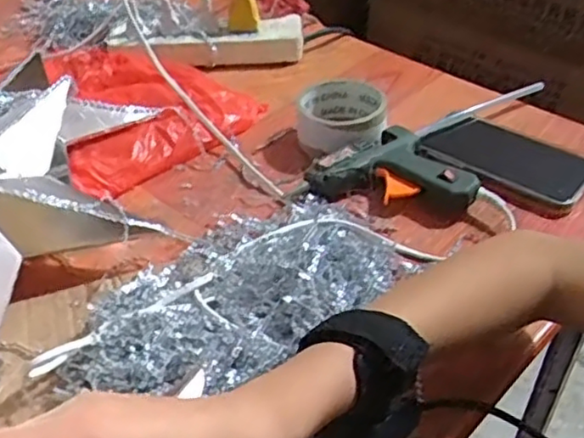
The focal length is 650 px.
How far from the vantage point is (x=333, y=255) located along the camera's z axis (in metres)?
0.461

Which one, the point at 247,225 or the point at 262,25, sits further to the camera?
the point at 262,25

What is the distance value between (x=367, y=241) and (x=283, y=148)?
0.587 ft

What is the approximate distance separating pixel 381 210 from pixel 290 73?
0.281m

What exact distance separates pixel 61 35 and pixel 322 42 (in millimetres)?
338

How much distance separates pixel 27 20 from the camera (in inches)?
35.66

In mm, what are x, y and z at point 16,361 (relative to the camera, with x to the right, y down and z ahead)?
(-183, 95, 435)

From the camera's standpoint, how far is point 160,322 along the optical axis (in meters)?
0.422

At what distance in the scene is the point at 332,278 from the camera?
0.449 meters

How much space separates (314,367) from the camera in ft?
0.979

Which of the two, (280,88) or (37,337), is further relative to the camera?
(280,88)

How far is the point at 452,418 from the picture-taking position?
38.7 cm

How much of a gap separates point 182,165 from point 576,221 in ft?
1.164

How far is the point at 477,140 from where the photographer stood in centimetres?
62.5

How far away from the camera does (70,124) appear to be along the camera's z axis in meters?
0.600

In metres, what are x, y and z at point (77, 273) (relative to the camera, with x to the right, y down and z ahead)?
(-0.167, 0.043, 0.510)

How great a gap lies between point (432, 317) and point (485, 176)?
0.260 metres

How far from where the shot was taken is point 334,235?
49.8cm

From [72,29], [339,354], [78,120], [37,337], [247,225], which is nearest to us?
[339,354]

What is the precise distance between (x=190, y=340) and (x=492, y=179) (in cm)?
31.5

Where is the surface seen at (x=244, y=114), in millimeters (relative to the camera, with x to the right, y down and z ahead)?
(-49, -108, 673)

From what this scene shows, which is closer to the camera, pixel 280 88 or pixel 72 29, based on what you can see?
pixel 280 88

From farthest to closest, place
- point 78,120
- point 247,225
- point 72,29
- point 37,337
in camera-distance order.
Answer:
point 72,29, point 78,120, point 247,225, point 37,337
